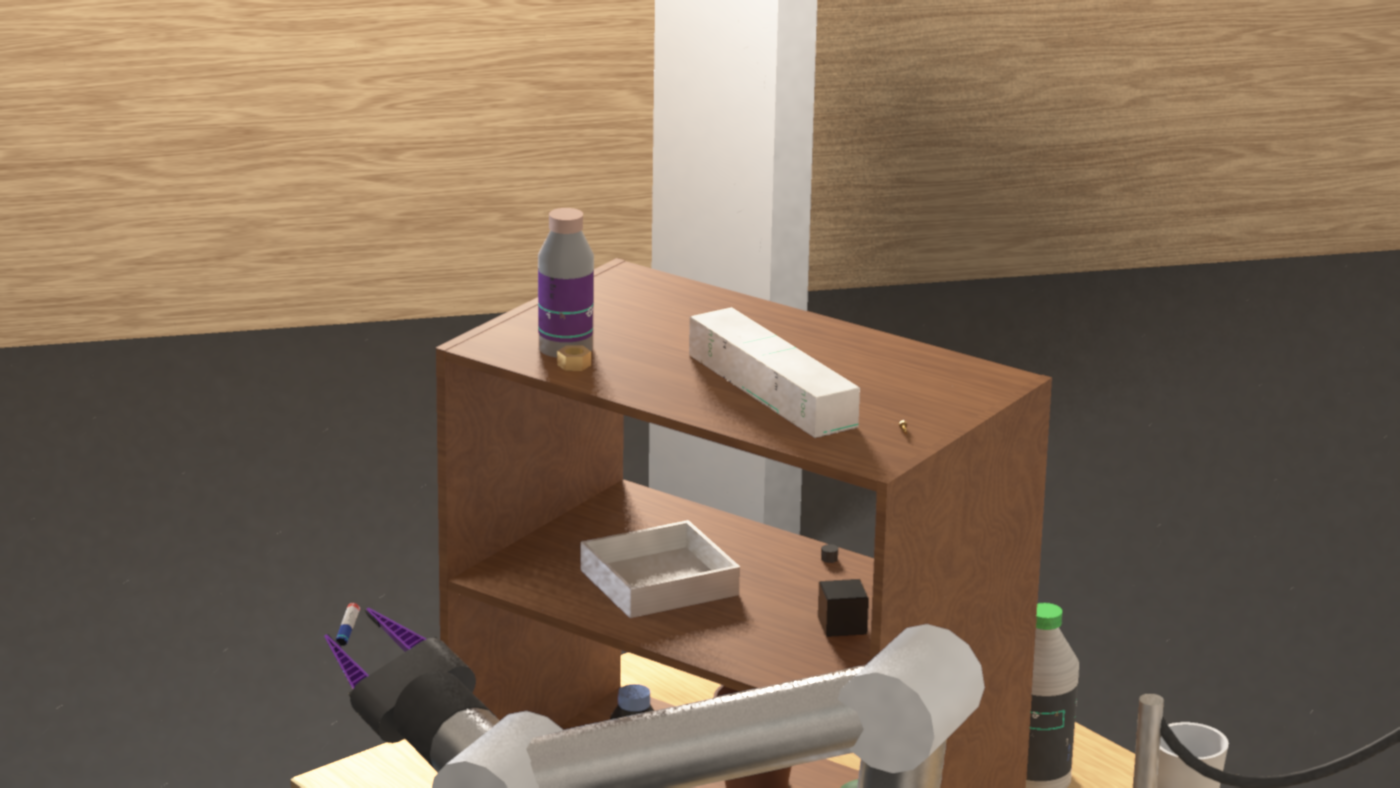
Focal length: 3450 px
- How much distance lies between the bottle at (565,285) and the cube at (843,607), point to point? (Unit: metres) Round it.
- roughly 0.4 metres
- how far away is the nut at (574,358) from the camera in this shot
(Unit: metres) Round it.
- Roughly 3.0 metres from the viewpoint.
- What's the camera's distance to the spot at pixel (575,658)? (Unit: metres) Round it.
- Estimated at 3.4 metres.
